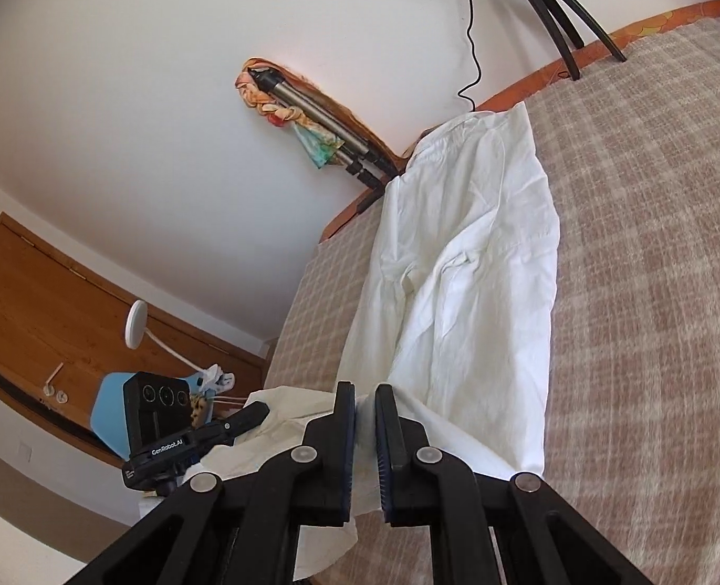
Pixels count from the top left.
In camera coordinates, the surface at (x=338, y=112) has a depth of 44.9 cm.
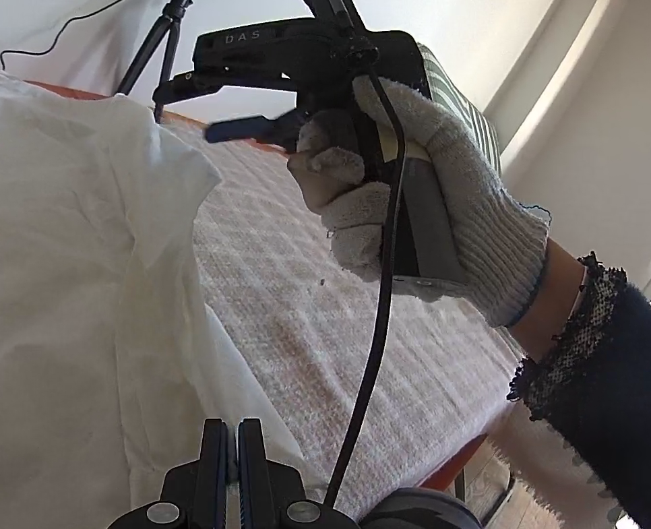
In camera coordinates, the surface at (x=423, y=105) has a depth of 18.5 cm.
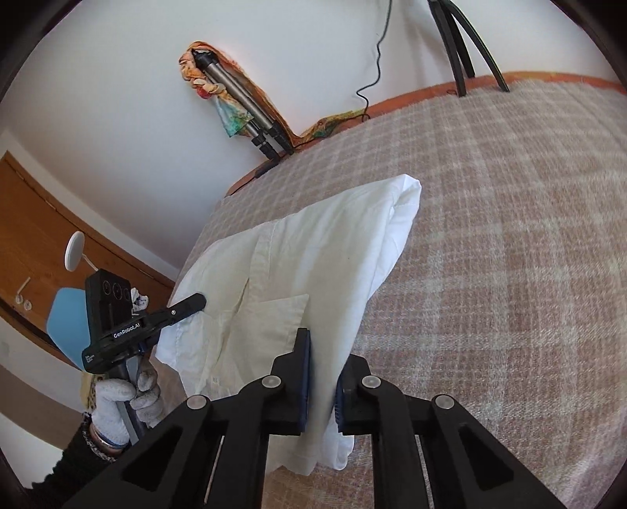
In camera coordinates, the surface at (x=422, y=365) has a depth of 12.4 cm.
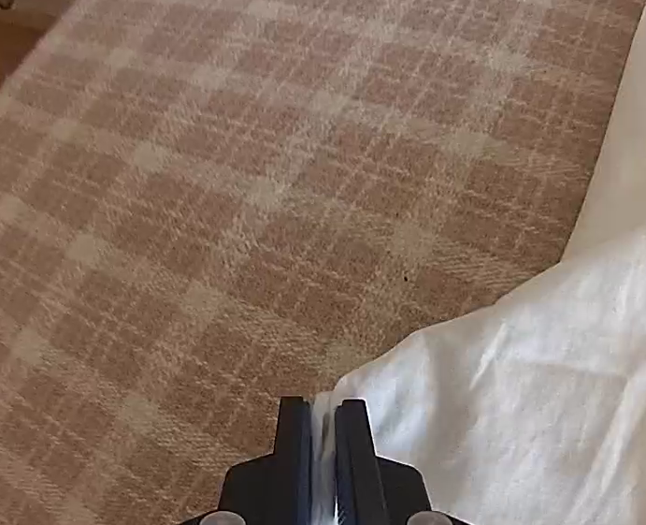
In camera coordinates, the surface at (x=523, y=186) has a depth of 14.8 cm.
